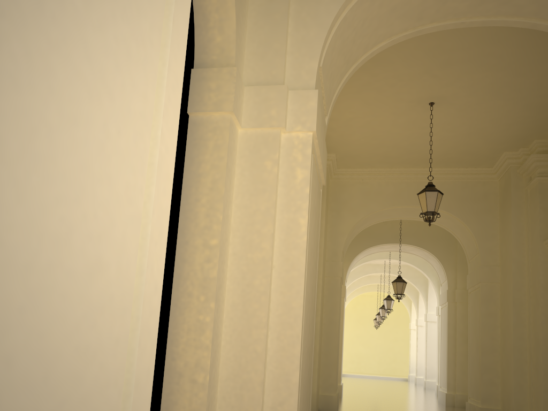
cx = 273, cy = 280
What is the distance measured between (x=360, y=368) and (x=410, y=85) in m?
31.5

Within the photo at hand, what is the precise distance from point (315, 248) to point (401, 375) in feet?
111

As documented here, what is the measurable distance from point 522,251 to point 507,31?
5.48 meters

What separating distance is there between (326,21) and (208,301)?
302 cm

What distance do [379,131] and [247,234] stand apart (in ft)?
24.8

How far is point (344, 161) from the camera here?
12.5 meters

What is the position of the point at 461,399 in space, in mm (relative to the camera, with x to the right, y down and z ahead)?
(6323, 4019, 15798)

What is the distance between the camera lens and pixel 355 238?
1740 cm

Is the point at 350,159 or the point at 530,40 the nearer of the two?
the point at 530,40

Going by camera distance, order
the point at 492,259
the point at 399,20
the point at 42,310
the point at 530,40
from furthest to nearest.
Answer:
the point at 492,259 > the point at 530,40 > the point at 399,20 > the point at 42,310

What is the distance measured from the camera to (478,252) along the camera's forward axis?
40.8ft

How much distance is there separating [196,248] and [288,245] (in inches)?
33.7

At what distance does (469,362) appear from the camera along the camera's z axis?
1301 centimetres

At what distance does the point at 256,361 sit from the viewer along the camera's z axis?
4.13 m

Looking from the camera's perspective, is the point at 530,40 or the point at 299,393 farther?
the point at 530,40

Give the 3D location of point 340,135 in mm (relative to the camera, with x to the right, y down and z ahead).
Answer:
(1560, -3413, 11061)

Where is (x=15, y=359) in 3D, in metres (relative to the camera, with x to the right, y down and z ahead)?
(-0.38, 0.12, 0.68)

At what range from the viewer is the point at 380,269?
26.1 metres

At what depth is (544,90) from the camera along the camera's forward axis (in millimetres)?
8742

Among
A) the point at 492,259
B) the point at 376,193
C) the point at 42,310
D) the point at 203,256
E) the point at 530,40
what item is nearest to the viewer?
the point at 42,310

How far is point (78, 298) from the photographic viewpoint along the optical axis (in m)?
0.83

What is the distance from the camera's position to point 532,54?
7748mm
